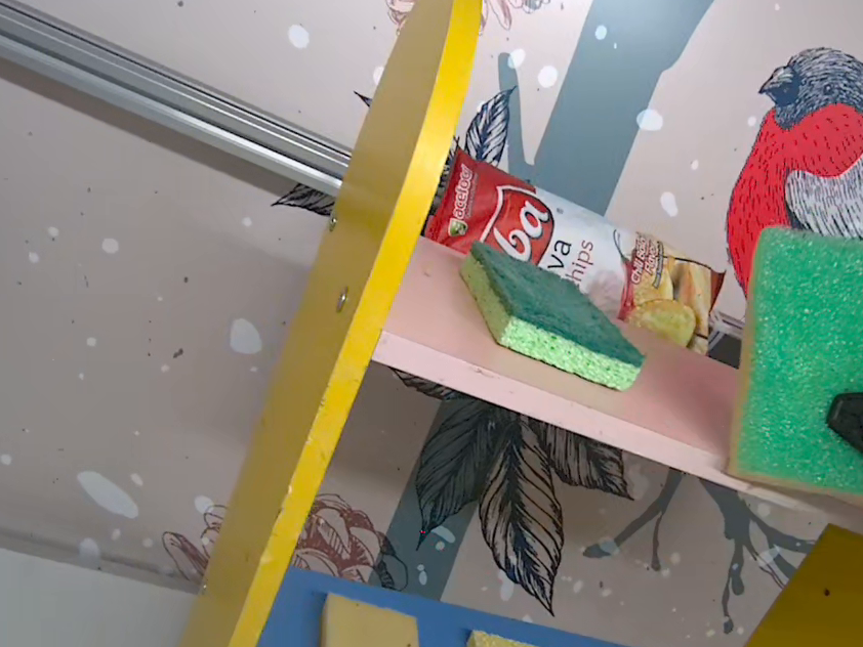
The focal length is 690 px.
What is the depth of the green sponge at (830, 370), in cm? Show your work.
Real span ≈ 11.1 cm
Endpoints: (816, 486), (846, 239)
Span in pixels = √((846 − 816)² + (486 − 239)²) = 249 px
Depth = focal length × real span ÷ span in pixels = 690 × 11.1 ÷ 249 = 30.8 cm
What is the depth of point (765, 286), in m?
0.328
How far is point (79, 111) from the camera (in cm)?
55.2
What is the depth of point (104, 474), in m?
0.673
